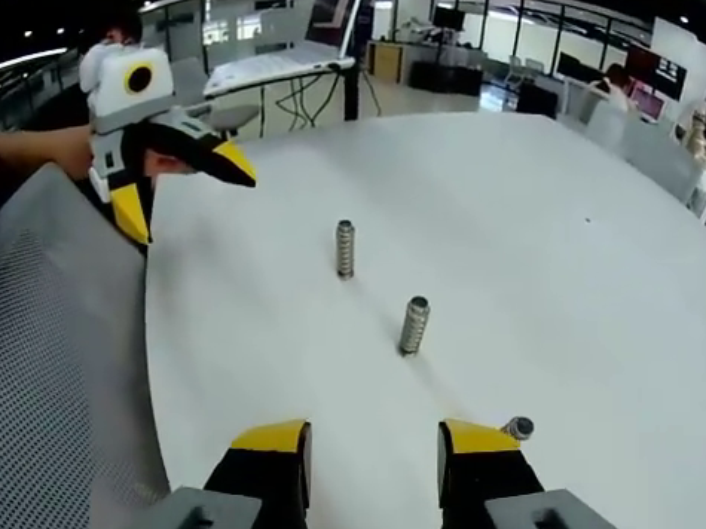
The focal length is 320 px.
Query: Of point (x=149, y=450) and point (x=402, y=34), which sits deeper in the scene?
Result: point (x=402, y=34)
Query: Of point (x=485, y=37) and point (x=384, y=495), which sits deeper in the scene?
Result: point (x=485, y=37)
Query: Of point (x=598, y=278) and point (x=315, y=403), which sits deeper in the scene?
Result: point (x=598, y=278)
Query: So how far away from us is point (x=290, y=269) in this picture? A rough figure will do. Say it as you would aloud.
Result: thirty centimetres
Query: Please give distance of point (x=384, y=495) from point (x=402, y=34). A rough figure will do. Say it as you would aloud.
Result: six hundred twenty-six centimetres
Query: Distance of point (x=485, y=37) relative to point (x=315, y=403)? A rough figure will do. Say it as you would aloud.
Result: six hundred sixty-three centimetres
